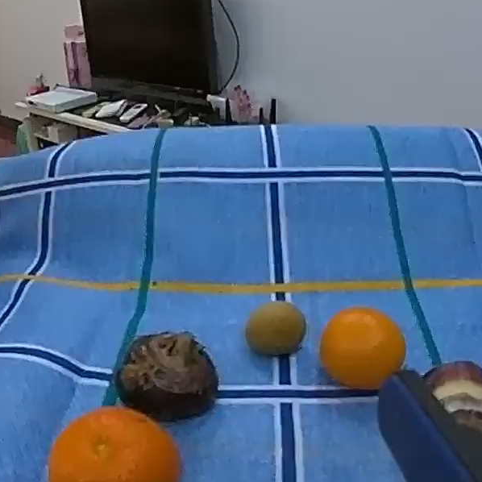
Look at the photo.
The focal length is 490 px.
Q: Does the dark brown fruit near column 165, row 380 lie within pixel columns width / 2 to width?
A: no
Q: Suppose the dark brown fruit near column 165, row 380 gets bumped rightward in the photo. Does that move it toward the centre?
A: yes
